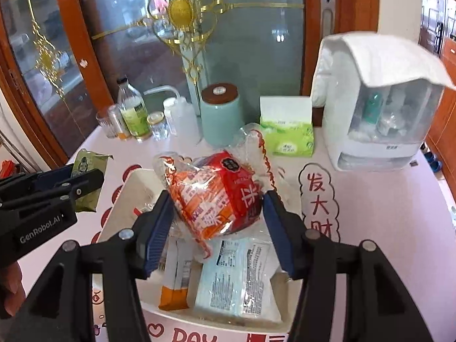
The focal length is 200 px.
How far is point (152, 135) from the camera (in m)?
0.599
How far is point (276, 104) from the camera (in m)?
0.463
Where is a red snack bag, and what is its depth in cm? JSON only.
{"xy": [217, 196], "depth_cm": 10.2}
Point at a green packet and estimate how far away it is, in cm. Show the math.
Position in the image: (283, 139)
Opposite edges: (285, 155), (288, 123)
Size in pixels = √((288 - 285)² + (155 - 123)²) = 32 px
Actual size ≈ 7.5 cm
Depth = focal length × actual size / size in pixels = 200 × 7.5 / 32 = 46.9 cm
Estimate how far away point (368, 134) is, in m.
0.322
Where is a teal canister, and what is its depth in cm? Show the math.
Position in the image: (222, 117)
Opposite edges: (201, 117), (242, 112)
Size in pixels = √((242 - 201)² + (117 - 112)²) = 41 px
Actual size ≈ 10.0 cm
Depth = focal length × actual size / size in pixels = 200 × 10.0 / 41 = 48.8 cm
